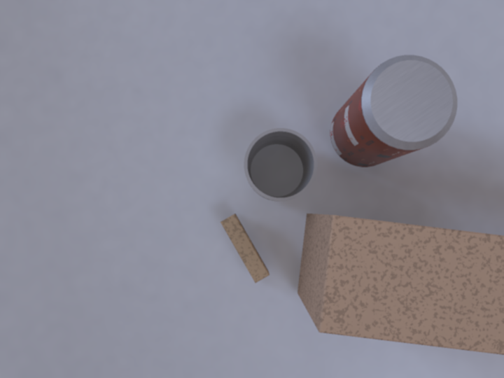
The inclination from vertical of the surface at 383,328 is 90°.
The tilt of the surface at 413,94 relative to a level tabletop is 0°.
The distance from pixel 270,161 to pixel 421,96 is 6.1 inches.
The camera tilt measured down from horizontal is 88°.
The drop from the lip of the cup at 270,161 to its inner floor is 2.3 inches.
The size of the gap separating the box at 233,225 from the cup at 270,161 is 0.9 inches.
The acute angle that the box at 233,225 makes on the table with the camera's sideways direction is 60°.
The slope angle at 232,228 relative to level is 0°.
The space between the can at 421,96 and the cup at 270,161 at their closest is 0.9 inches.
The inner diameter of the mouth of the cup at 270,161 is 1.8 inches.
